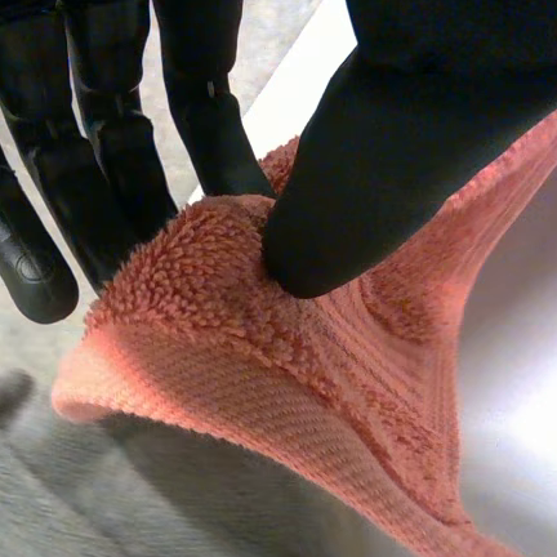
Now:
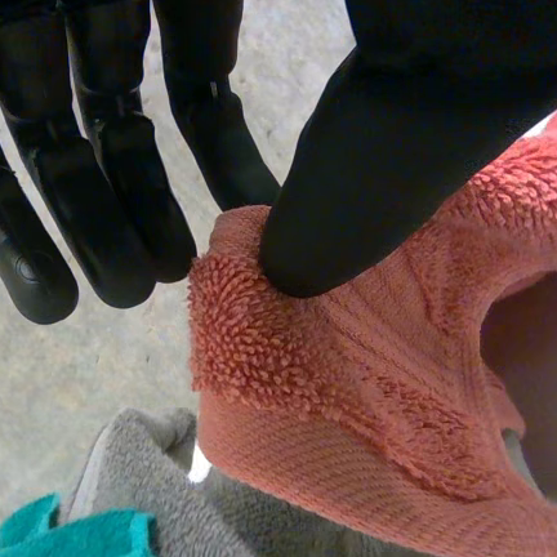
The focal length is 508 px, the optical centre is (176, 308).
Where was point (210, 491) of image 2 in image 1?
[11, 435]
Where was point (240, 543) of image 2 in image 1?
[27, 475]
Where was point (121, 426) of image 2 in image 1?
out of view
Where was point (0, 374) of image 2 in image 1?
out of view
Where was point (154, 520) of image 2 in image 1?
out of view
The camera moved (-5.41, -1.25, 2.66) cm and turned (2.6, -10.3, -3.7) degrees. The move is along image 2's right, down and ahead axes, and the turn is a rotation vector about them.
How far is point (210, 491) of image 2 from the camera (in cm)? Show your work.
Match in image 1: (11, 435)
Lens distortion: small
Without the rotation = (11, 435) rotated by (-2.6, 10.3, 3.7) degrees = (98, 446)
Shift in x = 98 − 210 = -112 px
Pixels from centre = 98 − 176 = -78 px
Depth = (focal length × move right − pixels from centre × move ahead) ÷ shift = (508 × (-5.41) − (-78) × 2.66) ÷ (-112) = (-2748.28 − (-207.48)) ÷ (-112) = -2540.8 ÷ (-112) = 22.7 cm
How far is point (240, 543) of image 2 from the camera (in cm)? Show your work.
Match in image 1: (27, 475)
Lens distortion: small
Without the rotation = (27, 475) rotated by (-2.6, 10.3, 3.7) degrees = (110, 487)
Shift in x = 110 − 240 = -130 px
Pixels from centre = 110 − 176 = -66 px
Depth = (focal length × move right − pixels from centre × move ahead) ÷ shift = (508 × (-5.41) − (-66) × 2.66) ÷ (-130) = (-2748.28 − (-175.56)) ÷ (-130) = -2572.72 ÷ (-130) = 19.8 cm
